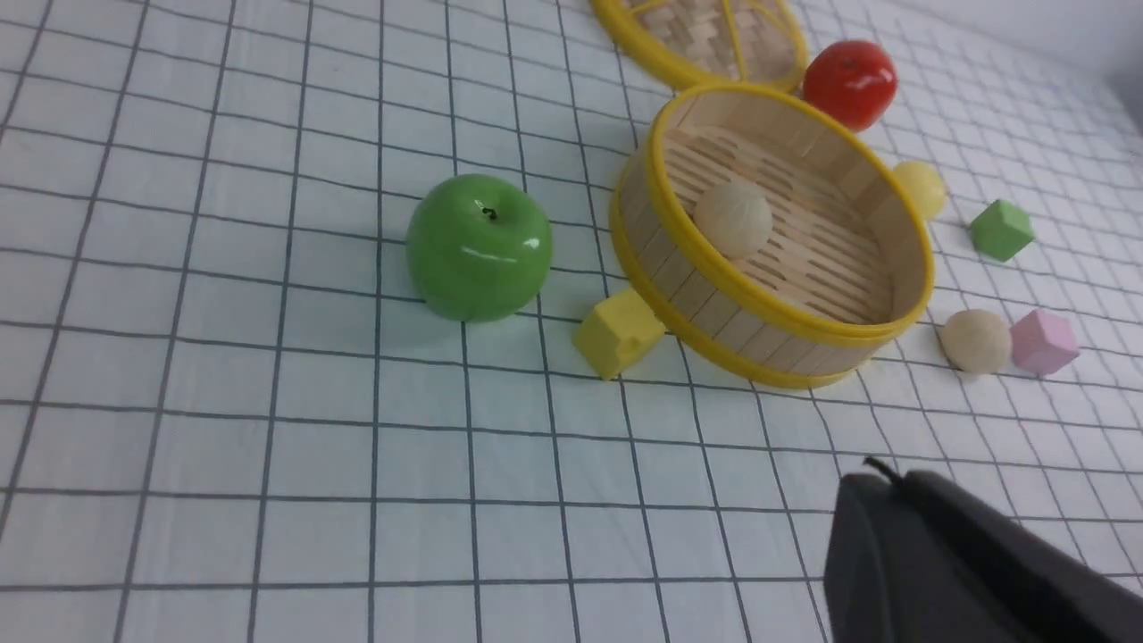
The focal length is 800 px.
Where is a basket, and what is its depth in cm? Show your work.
Pixel: (788, 313)
Edge pixels: (653, 123), (878, 348)
Apparent size = √((878 - 653)² + (348 - 123)²) = 318 px
True size ≈ 20.2 cm
Distance = focal length × true size / apparent size = 800 × 20.2 / 318 = 50.8 cm
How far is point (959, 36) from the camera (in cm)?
103.7
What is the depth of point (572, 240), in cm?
53.2
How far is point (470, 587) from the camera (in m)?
0.37
